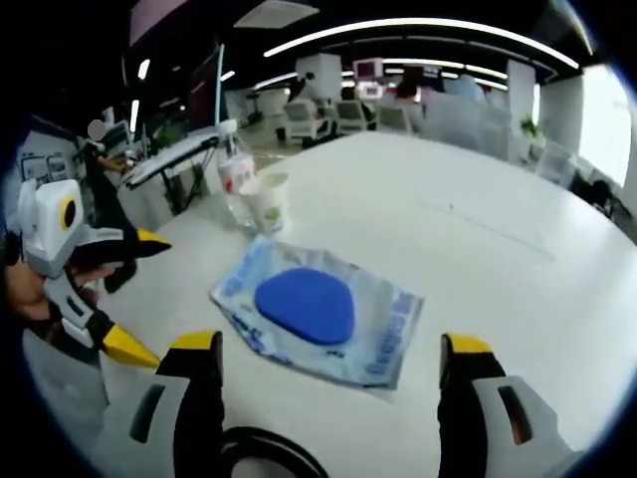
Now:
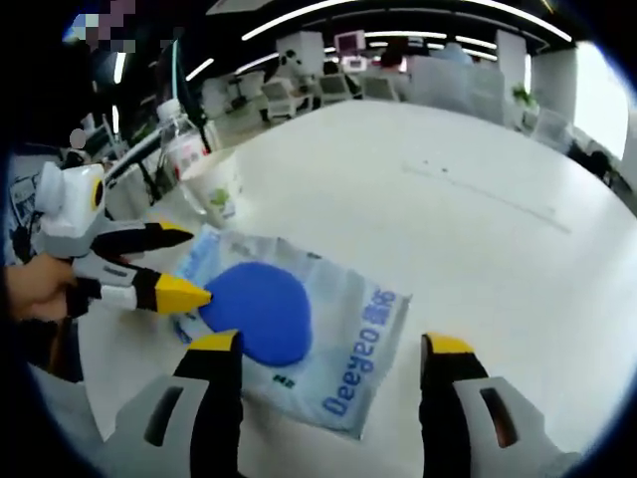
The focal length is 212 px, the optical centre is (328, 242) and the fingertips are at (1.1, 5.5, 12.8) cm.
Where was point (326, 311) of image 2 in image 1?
[365, 305]
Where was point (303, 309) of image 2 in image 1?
[347, 303]
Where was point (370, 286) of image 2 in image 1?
[397, 289]
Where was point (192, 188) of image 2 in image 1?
[249, 204]
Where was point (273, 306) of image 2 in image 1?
[324, 300]
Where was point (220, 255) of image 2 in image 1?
[272, 261]
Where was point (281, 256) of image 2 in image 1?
[328, 264]
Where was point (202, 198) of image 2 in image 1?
[257, 213]
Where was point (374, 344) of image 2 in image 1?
[402, 326]
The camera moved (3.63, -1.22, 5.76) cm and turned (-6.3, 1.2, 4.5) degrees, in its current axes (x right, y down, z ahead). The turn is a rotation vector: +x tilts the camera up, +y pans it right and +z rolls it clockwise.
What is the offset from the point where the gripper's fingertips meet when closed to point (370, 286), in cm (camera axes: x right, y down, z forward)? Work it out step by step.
Same point in image 1: (397, 289)
Lens distortion: small
Without the rotation = (397, 289) rotated by (6.3, -1.2, -4.5) degrees = (394, 260)
Parallax in y = 260 - 286 = -26 px
Pixels from centre = 260 - 242 = 18 px
Depth = (focal length * move down - pixels from centre * move ahead) / parallax = (212 * (-1.22) - 18 * 5.76) / (-26) = (-258.64 - 103.68) / (-26) = -362.32 / (-26) = 13.9 cm
Right of the camera = (x - centre x) * depth / focal length = (370 - 328) * 13.9 / 212 = 2.8 cm
Down from the camera = (y - centre y) * depth / focal length = (286 - 242) * 13.9 / 212 = 2.9 cm
From the fingertips = (right, down, depth) - fingertips = (2.8, 2.9, 13.9) - (1.1, 5.5, 12.8) = (1.7, -2.6, 1.1) cm
Between the fingers? no
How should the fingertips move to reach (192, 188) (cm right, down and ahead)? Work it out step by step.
Same point in image 1: (249, 204)
Lens distortion: too large to triangulate
Depth ≈ 19.3 cm
Right of the camera ≈ -14.9 cm
Down from the camera ≈ -6.0 cm
From the fingertips = (right, down, depth) - fingertips = (-14.9, -6.0, 19.3) - (1.1, 5.5, 12.8) = (-16.0, -11.5, 6.5) cm
Between the fingers? no
